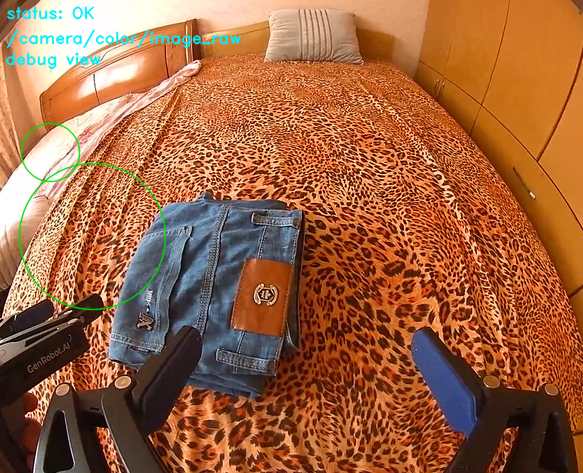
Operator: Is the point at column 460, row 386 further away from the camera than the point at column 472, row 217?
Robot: nope
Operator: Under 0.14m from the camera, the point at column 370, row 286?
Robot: nope
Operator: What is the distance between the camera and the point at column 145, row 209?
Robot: 0.398m
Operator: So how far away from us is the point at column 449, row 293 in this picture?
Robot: 0.284m
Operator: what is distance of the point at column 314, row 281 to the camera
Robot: 0.307m
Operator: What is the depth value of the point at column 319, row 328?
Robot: 0.269m
